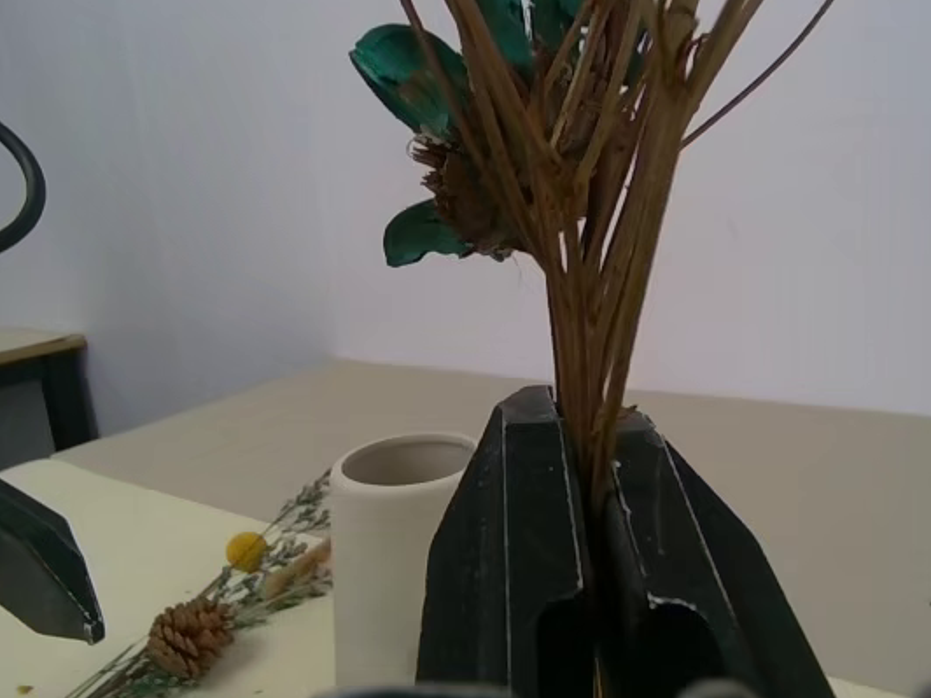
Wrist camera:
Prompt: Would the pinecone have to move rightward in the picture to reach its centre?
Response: yes

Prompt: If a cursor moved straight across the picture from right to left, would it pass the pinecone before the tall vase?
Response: no

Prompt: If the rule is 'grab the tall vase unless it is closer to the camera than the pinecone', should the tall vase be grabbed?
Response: no

